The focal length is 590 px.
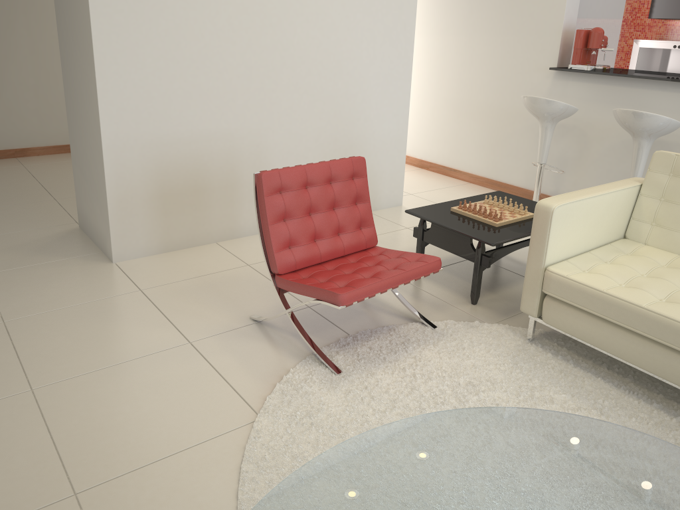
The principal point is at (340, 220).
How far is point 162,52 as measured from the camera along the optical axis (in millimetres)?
3560

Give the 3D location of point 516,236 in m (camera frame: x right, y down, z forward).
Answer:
(0.98, 0.09, 3.26)

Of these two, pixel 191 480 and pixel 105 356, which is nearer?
pixel 191 480

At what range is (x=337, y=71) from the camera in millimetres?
4366

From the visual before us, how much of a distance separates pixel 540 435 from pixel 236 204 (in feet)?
9.50

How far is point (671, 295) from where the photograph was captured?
2554mm

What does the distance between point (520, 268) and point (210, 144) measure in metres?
2.22

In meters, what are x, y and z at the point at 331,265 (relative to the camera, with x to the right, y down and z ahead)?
(-0.04, 0.23, 3.00)

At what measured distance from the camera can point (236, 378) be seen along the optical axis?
2595 millimetres

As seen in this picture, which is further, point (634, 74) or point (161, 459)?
point (634, 74)

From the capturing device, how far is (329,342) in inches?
115

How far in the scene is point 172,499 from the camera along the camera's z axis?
6.33ft

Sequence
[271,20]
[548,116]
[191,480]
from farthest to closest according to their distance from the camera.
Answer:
[548,116], [271,20], [191,480]

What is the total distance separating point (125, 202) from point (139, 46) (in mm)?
956

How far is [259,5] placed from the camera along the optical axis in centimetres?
385

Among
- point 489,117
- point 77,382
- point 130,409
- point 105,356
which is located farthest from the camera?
point 489,117

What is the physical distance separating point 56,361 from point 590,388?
7.86ft

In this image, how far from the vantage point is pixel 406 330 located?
3045 millimetres

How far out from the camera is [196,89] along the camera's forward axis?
3.76 meters

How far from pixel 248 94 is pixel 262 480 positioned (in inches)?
104

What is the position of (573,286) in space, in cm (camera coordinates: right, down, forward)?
(106, 30, 267)

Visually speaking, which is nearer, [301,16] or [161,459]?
[161,459]

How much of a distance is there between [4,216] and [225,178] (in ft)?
6.11
